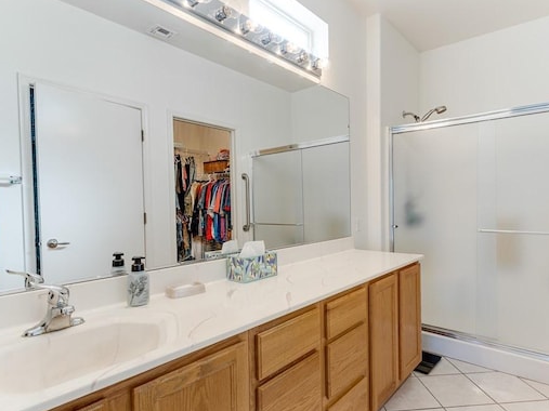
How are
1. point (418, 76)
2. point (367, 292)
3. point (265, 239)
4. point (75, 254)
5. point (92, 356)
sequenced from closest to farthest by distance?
point (92, 356)
point (75, 254)
point (367, 292)
point (265, 239)
point (418, 76)

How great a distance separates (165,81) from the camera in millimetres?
1381

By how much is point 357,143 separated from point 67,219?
1978mm

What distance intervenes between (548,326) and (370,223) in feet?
4.51

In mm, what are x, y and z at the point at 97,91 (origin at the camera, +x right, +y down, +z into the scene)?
(-624, -409, 1204)

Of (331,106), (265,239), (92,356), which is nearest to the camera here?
(92,356)

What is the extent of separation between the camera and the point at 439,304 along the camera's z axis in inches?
95.0

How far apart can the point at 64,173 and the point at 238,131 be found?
786 mm

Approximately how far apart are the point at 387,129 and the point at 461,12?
107 cm

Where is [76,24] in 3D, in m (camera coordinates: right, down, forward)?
(-0.67, -0.62, 1.15)

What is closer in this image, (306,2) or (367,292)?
(367,292)

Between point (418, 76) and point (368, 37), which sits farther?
point (418, 76)

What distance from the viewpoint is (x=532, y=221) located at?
2.00m

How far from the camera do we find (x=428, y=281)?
2477 mm

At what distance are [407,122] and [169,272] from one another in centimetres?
254

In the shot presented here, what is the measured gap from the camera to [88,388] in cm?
67

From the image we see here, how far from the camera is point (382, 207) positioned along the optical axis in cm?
260

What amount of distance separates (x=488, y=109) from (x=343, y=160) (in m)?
1.59

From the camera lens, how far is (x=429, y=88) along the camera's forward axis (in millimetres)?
3064

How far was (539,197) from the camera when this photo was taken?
1970mm

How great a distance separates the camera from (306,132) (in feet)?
6.73

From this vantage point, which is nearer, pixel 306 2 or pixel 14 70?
pixel 14 70

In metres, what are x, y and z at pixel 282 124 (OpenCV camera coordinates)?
(0.05, -0.48, 1.89)
